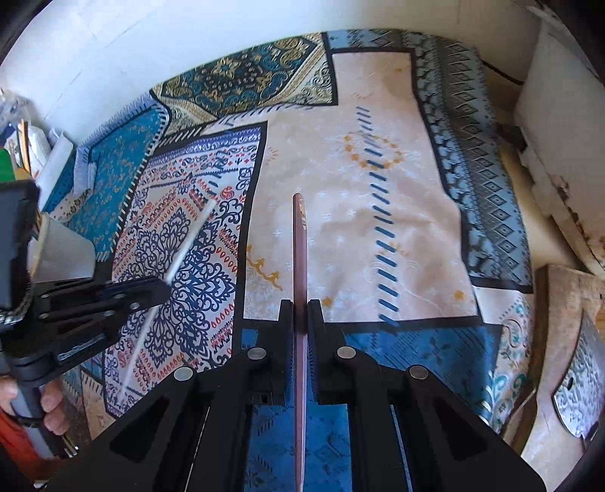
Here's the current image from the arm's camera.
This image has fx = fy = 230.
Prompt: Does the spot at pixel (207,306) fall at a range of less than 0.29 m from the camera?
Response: Yep.

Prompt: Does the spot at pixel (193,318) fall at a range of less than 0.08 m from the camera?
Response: Nope.

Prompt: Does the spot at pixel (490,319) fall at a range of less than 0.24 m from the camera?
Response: Yep.

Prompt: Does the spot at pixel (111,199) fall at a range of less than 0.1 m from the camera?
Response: Nope.

